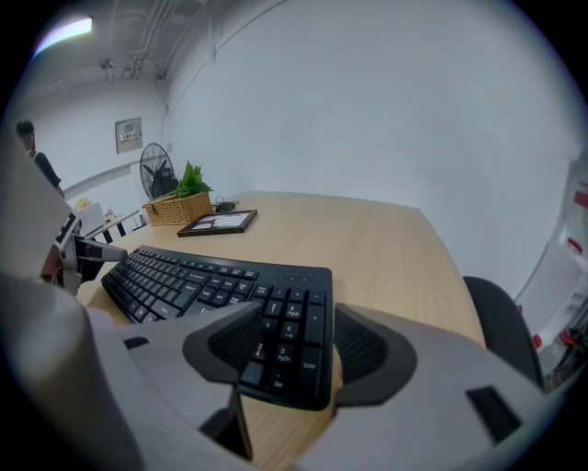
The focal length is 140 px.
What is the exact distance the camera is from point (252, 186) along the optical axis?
91.6 cm

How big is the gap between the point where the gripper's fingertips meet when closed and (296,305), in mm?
29

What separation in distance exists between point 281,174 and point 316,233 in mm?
574

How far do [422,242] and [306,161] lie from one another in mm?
594

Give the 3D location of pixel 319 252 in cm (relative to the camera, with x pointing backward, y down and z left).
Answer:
(-24.0, 3.1, -4.2)

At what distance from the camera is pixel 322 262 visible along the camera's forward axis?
0.706 feet

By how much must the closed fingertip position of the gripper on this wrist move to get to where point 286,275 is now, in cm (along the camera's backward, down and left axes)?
(-5.0, -0.6, 0.4)

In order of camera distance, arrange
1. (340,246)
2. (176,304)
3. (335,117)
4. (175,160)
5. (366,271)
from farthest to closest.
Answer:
(175,160), (335,117), (340,246), (366,271), (176,304)

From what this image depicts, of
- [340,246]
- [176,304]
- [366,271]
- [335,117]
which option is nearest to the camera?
[176,304]

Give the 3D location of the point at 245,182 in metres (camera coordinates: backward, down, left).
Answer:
(-0.941, -0.379, 0.362)

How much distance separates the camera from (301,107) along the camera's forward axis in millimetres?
526

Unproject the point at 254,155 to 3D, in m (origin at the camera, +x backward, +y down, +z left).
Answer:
(-0.796, -0.510, 0.259)

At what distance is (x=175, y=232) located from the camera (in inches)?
13.89

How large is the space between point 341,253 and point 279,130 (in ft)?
2.42

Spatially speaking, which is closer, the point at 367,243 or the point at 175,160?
the point at 367,243

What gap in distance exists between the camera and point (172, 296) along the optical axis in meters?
0.11

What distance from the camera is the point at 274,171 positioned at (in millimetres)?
768

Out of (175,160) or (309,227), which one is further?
(175,160)

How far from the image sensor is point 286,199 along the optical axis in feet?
1.99

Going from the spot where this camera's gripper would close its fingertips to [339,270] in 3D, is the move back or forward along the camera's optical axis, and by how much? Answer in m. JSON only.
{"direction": "forward", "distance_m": 0.090}

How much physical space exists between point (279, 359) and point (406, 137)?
69.0 cm

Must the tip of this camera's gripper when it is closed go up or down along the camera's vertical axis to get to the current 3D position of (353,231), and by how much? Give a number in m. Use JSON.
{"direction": "up", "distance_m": 0.061}

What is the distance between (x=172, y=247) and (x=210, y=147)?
121.9cm

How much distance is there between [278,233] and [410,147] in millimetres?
575

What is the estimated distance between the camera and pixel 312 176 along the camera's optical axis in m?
0.65

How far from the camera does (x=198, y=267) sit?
16.0 cm

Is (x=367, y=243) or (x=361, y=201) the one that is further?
(x=361, y=201)
